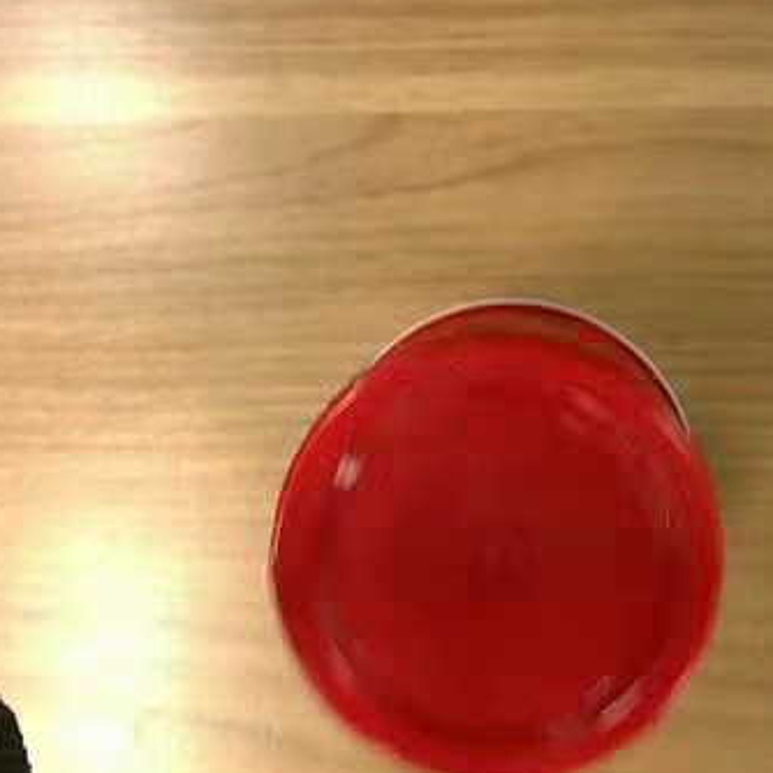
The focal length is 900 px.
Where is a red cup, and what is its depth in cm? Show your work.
Pixel: (501, 554)
Edge pixels: (294, 648), (698, 446)
Apparent size = √((698 - 294)² + (648 - 446)²) = 452 px
Actual size ≈ 6.2 cm
Depth = focal length · actual size / apparent size = 900 · 6.2 / 452 = 12.3 cm
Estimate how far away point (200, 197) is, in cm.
24.2
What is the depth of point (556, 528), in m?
0.122
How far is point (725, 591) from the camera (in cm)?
23.2
